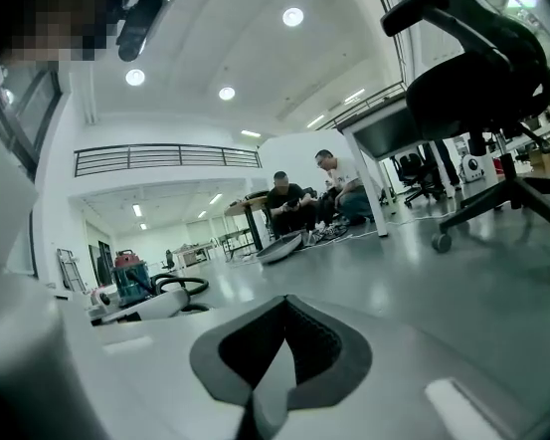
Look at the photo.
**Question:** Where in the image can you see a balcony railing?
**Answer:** x=158, y=158

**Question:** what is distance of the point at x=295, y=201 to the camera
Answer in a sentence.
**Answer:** The camera sees the point at x=295, y=201 at a depth of 155 centimeters.

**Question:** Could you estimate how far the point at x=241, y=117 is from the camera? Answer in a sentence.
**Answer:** The point at x=241, y=117 has a depth from the camera of 601 centimeters.

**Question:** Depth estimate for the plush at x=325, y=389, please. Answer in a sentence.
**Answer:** I can't tell, because I don't see any plush.

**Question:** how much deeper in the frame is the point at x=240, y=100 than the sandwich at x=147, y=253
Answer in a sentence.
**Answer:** This photo doesn't show any sandwich.

